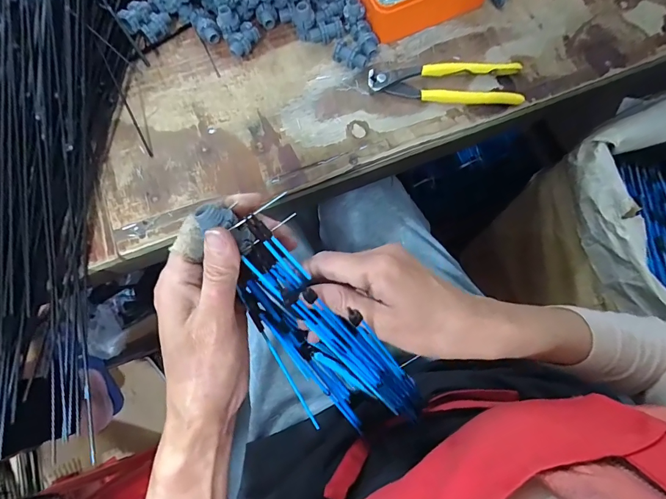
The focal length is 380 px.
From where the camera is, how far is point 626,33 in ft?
1.35

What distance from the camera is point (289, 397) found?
0.44 meters

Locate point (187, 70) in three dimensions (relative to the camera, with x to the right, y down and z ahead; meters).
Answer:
(-0.169, -0.208, 0.447)

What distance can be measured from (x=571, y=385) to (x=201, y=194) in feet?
1.40

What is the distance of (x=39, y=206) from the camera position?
37.3 centimetres

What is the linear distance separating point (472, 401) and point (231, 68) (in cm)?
46.6

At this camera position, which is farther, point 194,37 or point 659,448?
point 194,37

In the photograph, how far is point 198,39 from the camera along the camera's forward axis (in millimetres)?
456

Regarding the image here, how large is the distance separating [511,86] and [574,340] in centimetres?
28.1

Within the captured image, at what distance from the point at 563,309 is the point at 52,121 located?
1.648 feet

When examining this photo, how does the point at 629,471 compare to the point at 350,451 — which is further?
the point at 350,451

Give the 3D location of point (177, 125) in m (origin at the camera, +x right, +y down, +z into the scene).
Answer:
(-0.171, -0.137, 0.427)

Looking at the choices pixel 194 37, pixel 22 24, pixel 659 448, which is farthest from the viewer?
pixel 194 37

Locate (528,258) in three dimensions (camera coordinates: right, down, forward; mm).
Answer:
(322, 15, 615)

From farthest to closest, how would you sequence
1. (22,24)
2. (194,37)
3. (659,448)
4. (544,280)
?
(544,280) → (194,37) → (22,24) → (659,448)

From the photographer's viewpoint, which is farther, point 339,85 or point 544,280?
point 544,280

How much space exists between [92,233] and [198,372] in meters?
0.26

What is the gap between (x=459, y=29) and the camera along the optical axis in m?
0.43

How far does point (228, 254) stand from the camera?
228mm

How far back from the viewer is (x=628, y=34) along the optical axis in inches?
16.19

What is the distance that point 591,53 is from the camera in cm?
41.1

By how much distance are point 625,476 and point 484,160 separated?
0.96 meters

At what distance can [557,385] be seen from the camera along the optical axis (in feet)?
1.29
